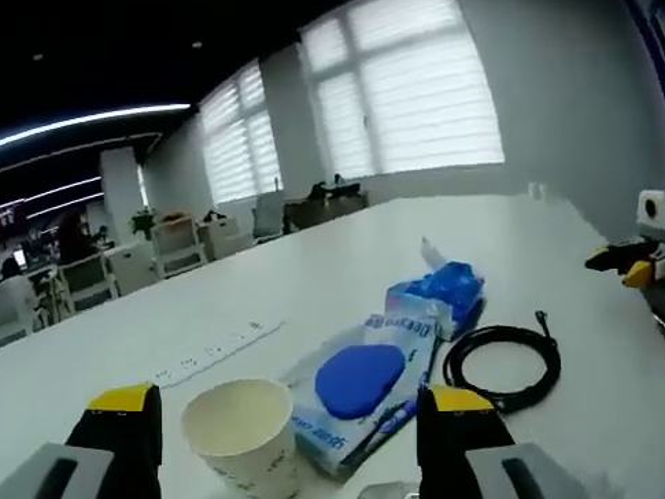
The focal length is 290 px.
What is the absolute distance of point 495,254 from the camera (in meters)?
0.59

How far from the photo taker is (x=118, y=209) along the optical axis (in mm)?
4047

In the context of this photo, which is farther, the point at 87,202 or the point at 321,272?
the point at 87,202

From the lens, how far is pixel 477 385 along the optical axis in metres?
0.24

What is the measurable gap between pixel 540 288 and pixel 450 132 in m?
1.94

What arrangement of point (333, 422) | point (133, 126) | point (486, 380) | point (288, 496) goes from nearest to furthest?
point (288, 496)
point (333, 422)
point (486, 380)
point (133, 126)

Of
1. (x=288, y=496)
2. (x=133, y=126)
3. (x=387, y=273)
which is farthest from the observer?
(x=133, y=126)

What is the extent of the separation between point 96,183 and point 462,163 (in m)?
5.77

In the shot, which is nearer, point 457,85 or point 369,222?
point 369,222

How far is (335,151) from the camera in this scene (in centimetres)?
265.4

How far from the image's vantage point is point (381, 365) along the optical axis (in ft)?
0.94

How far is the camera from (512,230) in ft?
2.42

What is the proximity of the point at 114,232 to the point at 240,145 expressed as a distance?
292.9cm

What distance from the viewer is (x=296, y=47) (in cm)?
250.9

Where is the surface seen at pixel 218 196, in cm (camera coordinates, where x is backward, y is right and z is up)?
(-399.2, -165.8, 78.5)

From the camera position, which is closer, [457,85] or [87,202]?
[457,85]

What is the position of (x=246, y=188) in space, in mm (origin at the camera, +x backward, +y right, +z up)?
(-3573, -1102, 792)

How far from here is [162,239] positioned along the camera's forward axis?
2.45 meters

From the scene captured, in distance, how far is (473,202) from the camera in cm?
132.2

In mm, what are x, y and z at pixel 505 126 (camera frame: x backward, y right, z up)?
(-1694, 1276, 873)

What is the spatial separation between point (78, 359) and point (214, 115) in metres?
4.07

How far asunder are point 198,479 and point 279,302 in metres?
0.38

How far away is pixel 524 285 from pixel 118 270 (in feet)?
9.46
